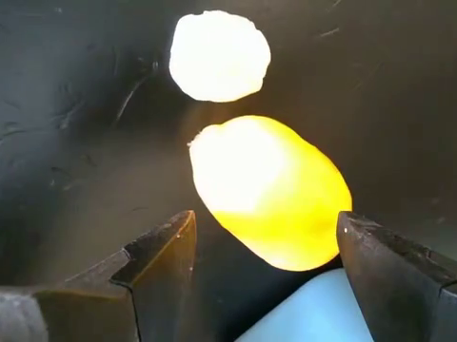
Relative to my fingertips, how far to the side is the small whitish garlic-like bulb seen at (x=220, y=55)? left 17 millimetres
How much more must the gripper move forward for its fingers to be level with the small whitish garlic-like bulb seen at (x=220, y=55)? about 13 millimetres
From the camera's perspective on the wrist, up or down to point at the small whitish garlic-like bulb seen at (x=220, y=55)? up
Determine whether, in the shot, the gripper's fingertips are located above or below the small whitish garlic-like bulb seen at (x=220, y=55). below
